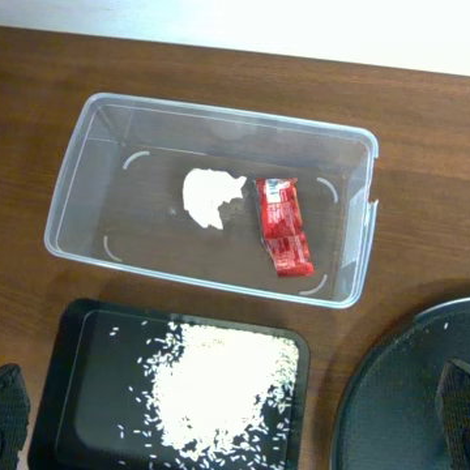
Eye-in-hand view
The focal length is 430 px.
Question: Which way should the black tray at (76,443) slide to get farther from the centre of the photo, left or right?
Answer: Left

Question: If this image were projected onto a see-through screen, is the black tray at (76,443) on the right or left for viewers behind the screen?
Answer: Right

